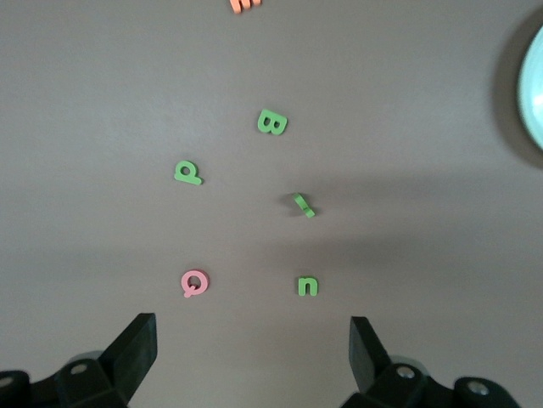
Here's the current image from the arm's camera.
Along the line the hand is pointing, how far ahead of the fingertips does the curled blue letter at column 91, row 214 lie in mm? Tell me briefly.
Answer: No curled blue letter in view, so I can't say.
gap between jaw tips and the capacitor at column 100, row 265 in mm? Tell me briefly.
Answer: The camera can't see the capacitor from here.
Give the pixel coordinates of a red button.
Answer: I don't see the red button anywhere in the frame.
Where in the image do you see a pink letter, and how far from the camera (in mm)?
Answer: column 195, row 282, 413 millimetres
